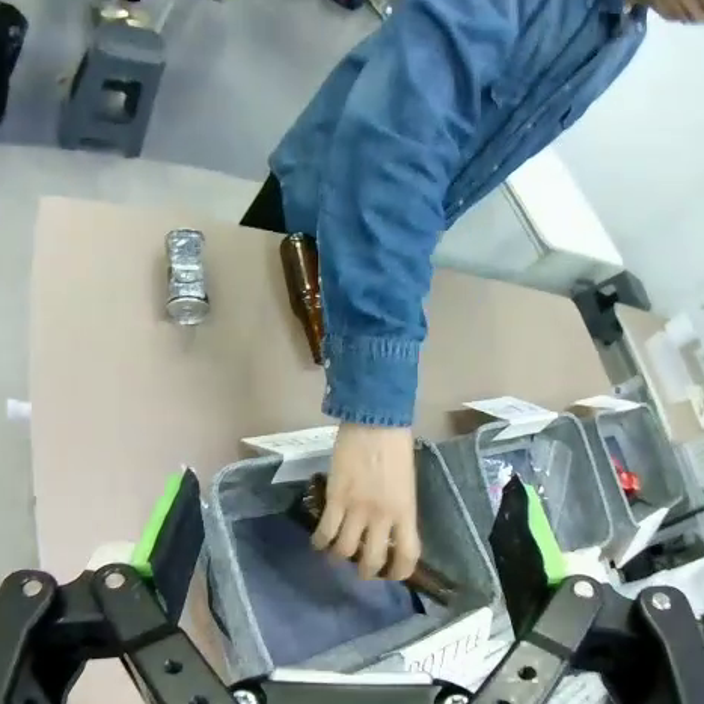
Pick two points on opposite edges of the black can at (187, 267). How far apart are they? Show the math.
Physical size ≈ 11.8 cm
Opposite edges: (187, 229), (187, 324)
Apparent size = 324 − 229 = 95 px
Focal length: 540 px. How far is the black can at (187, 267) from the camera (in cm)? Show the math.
Distance = focal length × physical size / apparent size = 540 × 11.8 / 95 = 67.1 cm
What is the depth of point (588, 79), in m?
0.56
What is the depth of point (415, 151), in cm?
46.0
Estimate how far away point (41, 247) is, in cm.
60.9
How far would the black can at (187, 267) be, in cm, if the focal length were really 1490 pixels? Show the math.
Distance = focal length × physical size / apparent size = 1490 × 11.8 / 95 = 185.1 cm
